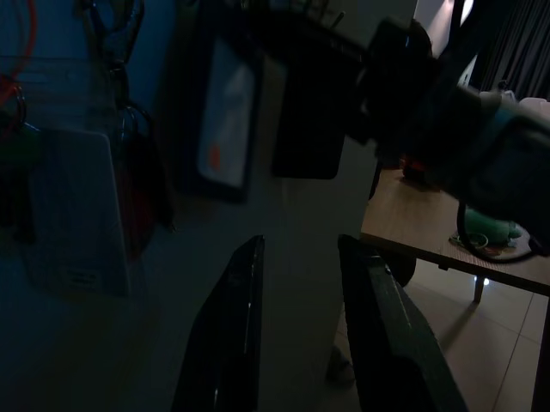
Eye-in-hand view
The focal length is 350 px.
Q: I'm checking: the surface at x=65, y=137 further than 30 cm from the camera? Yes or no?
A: no
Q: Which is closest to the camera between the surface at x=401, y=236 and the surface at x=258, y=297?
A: It looks like the surface at x=258, y=297 is nearer.
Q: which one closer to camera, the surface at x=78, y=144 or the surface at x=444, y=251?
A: Should be the surface at x=78, y=144.
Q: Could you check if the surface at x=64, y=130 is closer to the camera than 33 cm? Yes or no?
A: yes
